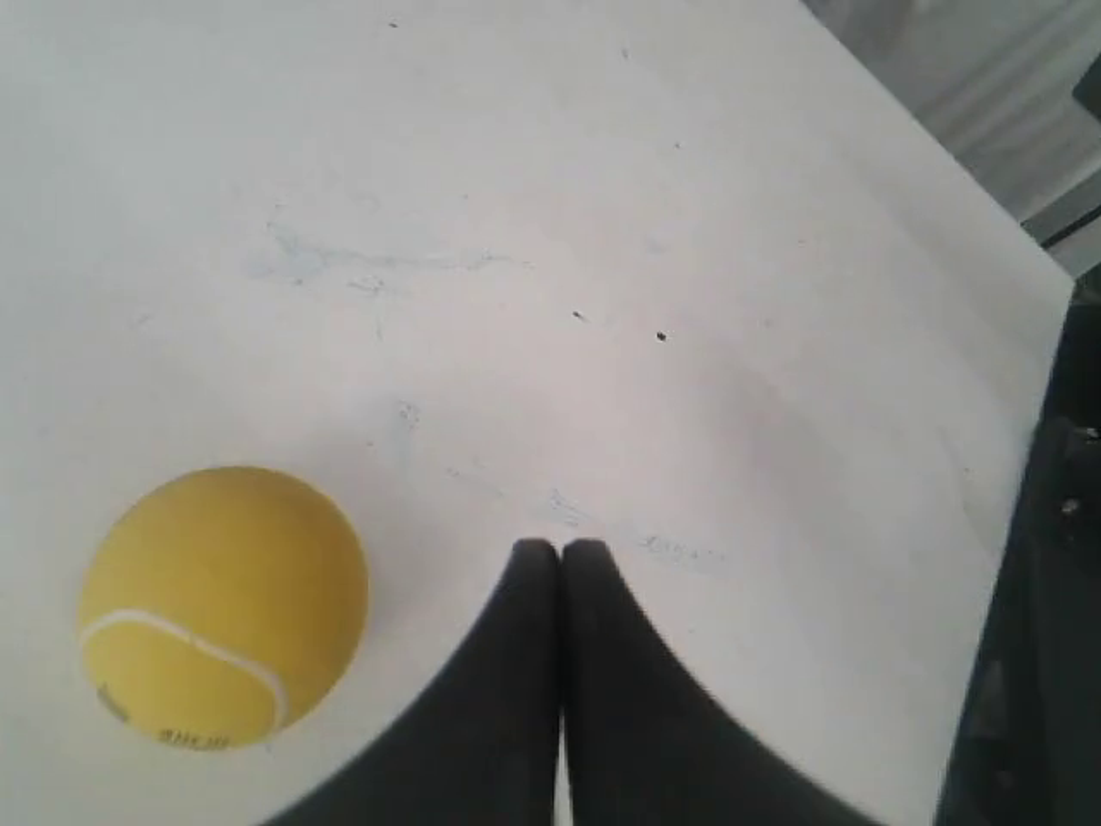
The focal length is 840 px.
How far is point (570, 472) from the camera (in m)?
0.291
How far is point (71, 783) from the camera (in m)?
0.180
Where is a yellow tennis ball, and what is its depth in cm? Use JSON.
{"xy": [222, 606], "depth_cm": 15.7}
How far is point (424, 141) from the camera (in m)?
0.356
